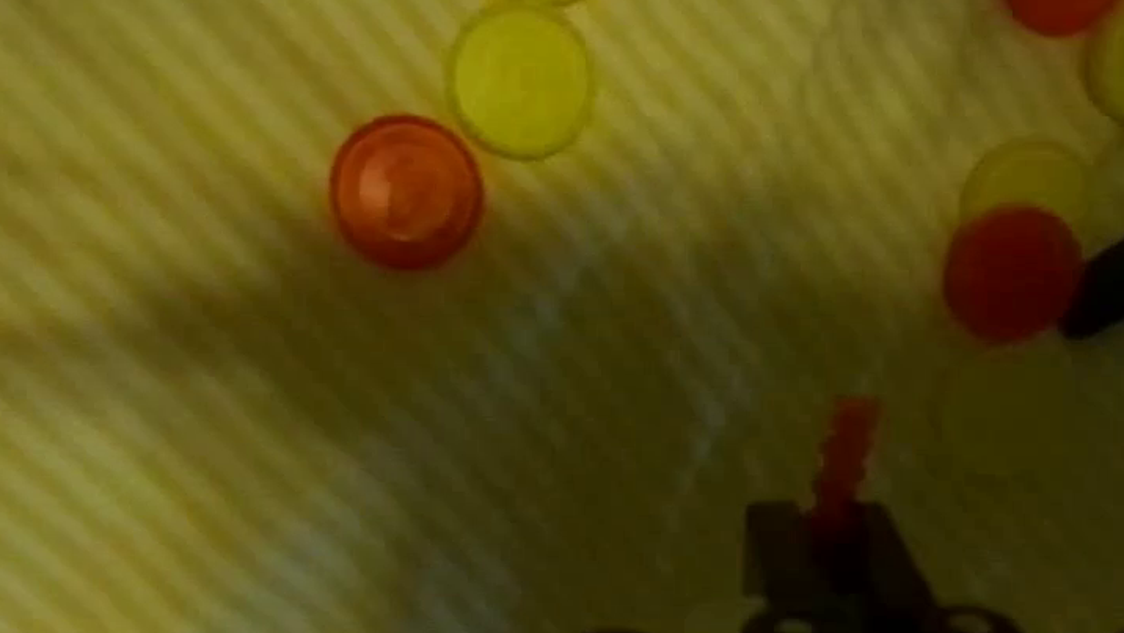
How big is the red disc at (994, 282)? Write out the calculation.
True size: about 3.5 cm
Edges: (948, 306), (1076, 242)
Apparent size = sqrt((1076 - 948)^2 + (306 - 242)^2) = 143 px
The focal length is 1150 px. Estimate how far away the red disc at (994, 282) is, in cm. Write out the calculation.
Distance = focal length * true size / apparent size = 1150 * 3.5 / 143 = 28.1 cm
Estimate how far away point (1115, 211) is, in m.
0.278
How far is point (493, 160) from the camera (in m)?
0.251
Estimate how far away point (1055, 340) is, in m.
0.280
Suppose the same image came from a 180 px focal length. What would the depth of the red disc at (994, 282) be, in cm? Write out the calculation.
Distance = focal length * true size / apparent size = 180 * 3.5 / 143 = 4.4 cm
